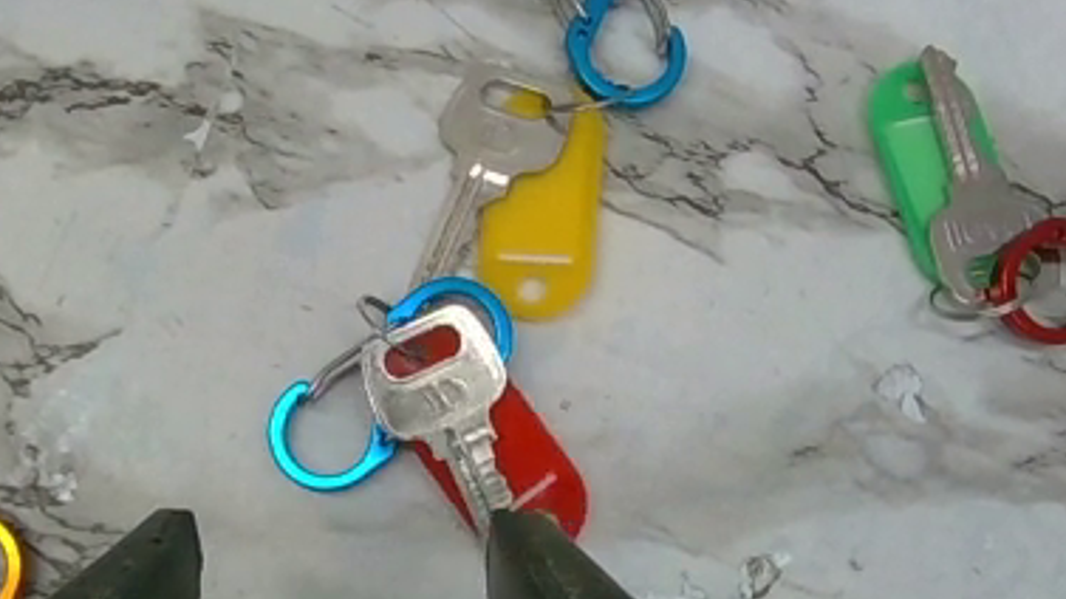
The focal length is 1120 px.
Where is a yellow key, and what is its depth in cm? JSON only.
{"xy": [535, 255], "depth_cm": 21.4}
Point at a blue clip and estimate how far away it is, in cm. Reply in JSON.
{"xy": [586, 15], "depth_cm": 22.2}
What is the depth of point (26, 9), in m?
0.233
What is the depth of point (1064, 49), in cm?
22.3
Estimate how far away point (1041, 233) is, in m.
0.207
